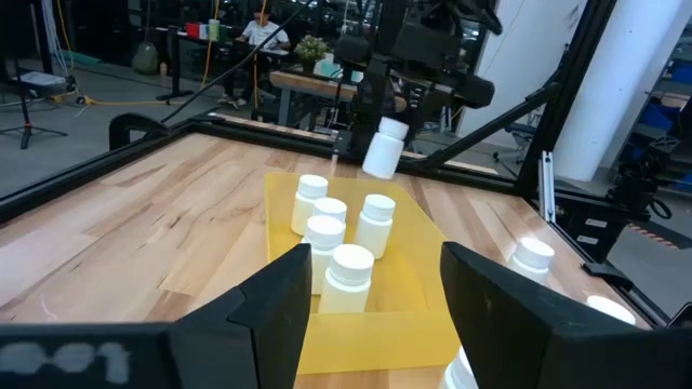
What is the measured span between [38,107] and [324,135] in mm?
3401

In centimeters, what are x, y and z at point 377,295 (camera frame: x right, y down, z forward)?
(3.1, 10.1, 36.6)

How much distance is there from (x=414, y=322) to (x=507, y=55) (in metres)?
4.131

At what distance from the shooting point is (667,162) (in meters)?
0.654

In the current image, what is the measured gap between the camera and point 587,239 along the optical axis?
2.489 feet

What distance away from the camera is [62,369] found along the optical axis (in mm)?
36

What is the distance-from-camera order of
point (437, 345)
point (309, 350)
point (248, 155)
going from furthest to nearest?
point (248, 155), point (437, 345), point (309, 350)

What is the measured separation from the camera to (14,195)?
0.381 m

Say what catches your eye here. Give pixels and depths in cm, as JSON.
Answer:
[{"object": "white pill bottle", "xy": [383, 150], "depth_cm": 42.2}, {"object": "basket", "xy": [421, 233], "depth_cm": 41.0}]

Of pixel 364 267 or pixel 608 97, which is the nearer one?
pixel 364 267

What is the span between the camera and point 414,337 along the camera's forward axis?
0.266m

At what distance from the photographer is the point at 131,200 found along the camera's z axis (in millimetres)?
440

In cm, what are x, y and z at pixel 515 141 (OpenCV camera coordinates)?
(185.9, -64.2, 388.8)

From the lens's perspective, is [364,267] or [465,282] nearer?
[465,282]

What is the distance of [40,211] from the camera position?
382 mm

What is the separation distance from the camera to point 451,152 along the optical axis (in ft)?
2.487

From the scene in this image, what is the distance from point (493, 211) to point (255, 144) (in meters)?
0.495

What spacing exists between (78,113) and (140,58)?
1.291 meters
